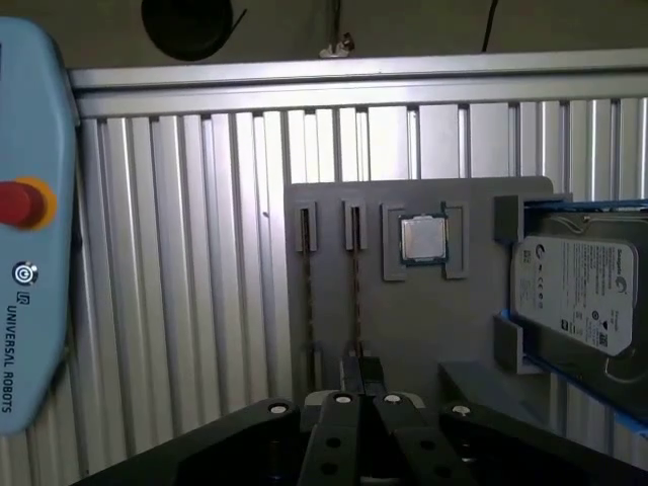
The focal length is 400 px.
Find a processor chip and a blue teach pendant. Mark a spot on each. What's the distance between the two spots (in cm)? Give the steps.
Processor chip: pixel (424, 242), depth ~ 29.6 cm
Blue teach pendant: pixel (30, 254), depth ~ 27.8 cm
Offset across the image ~ 28.1 cm
Depth offset = 29.6 - 27.8 = 1.8 cm
Distance = sqrt(offset across the image**2 + depth offset**2) = sqrt(28.1**2 + 1.8**2) = 28.2 cm
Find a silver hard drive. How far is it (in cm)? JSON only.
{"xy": [577, 294], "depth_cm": 22.9}
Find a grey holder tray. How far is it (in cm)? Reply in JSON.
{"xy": [425, 324], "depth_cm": 31.3}
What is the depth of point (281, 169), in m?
0.308
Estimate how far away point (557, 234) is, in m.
0.246
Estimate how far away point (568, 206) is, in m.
0.239
